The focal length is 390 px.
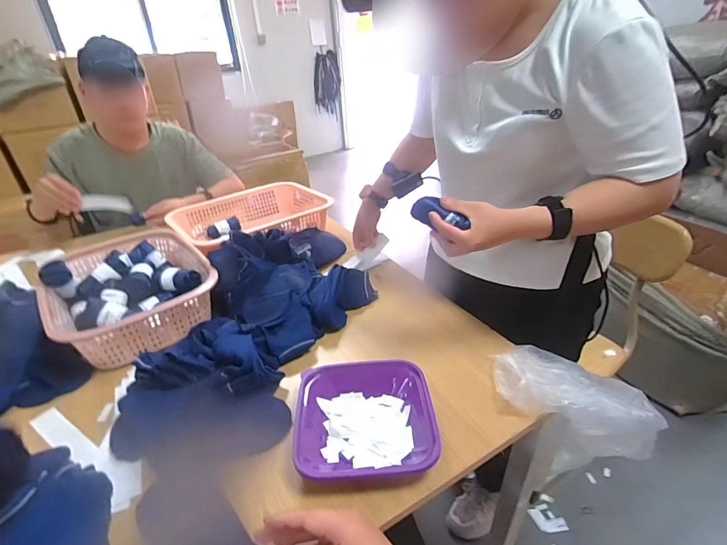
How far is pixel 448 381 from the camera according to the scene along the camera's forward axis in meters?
0.64

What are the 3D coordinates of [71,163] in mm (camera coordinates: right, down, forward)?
(-1012, -377, 1355)

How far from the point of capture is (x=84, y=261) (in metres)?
0.96

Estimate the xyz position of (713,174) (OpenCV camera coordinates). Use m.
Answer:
(1.812, -0.506, 2.023)

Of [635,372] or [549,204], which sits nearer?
[549,204]

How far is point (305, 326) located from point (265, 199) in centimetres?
71.7

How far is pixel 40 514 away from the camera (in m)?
0.46

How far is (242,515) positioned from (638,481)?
4.236 feet

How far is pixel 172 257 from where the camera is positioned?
1.02 metres

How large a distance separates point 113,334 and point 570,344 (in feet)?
2.70

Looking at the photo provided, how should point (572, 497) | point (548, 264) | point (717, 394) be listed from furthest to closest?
point (717, 394) > point (572, 497) > point (548, 264)

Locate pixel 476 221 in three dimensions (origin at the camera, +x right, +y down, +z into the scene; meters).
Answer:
(0.158, -0.071, 0.546)

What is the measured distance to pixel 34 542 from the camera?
43.8 centimetres

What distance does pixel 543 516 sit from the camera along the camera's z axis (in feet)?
3.67

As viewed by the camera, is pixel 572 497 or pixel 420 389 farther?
pixel 572 497

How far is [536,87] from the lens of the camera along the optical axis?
1.847 feet

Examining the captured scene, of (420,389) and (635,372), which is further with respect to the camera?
(635,372)

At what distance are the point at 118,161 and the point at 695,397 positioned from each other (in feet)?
7.06

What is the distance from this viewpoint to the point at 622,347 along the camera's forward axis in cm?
107.0

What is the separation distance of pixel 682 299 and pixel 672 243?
0.41 meters

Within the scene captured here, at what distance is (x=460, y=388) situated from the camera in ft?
2.06

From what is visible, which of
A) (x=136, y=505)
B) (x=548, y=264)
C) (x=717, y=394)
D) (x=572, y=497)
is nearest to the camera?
(x=136, y=505)

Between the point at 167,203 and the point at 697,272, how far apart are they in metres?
1.71
